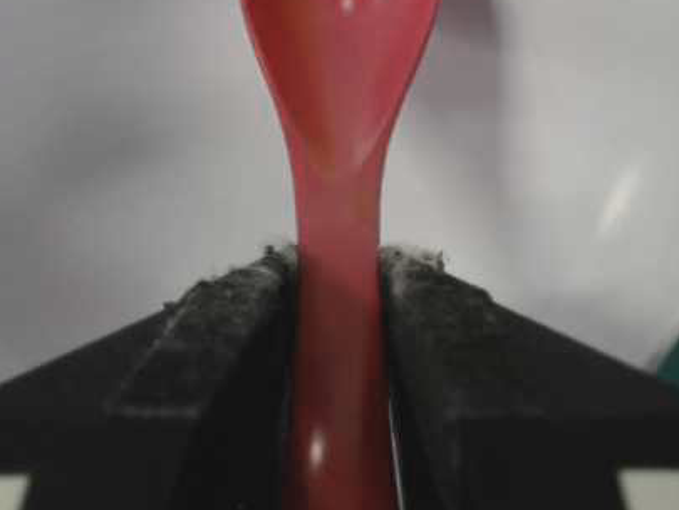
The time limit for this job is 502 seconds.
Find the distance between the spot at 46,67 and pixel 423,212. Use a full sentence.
The distance of the spot at 46,67 from pixel 423,212 is about 8.6 cm.

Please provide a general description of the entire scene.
Two dark gripper jaws with worn, fuzzy tips are closed around the handle of a reddish, spoon-shaped utensil, whose wider end extends beyond the top of the view. Behind it is a blurred, pale grey and white background with soft shadows. A small patch of dark green is visible at the right edge.

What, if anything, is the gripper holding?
A red plastic spoon

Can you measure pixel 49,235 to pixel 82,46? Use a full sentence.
The segment joining pixel 49,235 and pixel 82,46 has a length of 4.2 cm.

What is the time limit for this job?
502 seconds

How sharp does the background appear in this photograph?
Blurred and out of focus

